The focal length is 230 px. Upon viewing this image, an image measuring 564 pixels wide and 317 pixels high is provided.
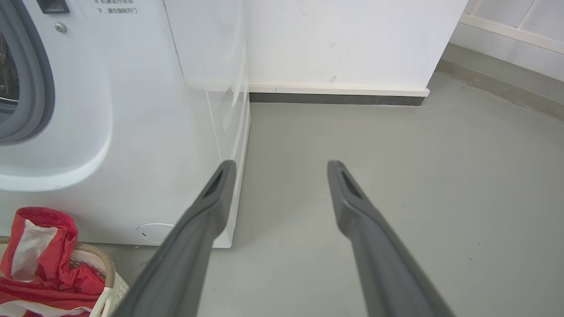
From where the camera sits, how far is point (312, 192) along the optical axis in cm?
63.3

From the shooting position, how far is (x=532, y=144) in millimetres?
788

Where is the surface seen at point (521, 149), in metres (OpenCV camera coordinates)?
(0.815, -0.030, 0.770)

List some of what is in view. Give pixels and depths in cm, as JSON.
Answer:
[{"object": "clothes", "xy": [39, 273], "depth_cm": 35.8}, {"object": "washing machine", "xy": [143, 127], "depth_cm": 24.7}, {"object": "basket", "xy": [103, 256], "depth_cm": 35.0}]

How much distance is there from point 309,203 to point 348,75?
0.500 meters

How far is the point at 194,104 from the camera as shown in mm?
240

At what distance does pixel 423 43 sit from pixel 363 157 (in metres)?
0.419

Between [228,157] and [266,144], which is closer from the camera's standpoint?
[228,157]

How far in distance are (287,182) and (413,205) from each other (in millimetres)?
338

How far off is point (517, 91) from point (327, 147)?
91.2cm

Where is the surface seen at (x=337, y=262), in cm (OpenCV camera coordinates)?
(12.1, 22.7, 50.9)

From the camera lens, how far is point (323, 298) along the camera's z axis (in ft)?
1.515

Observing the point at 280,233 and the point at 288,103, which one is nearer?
the point at 280,233

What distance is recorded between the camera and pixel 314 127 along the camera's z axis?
2.699 ft

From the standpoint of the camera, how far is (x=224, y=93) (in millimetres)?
390

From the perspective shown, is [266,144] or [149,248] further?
[266,144]

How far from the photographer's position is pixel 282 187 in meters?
0.645

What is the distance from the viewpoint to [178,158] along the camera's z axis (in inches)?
11.09
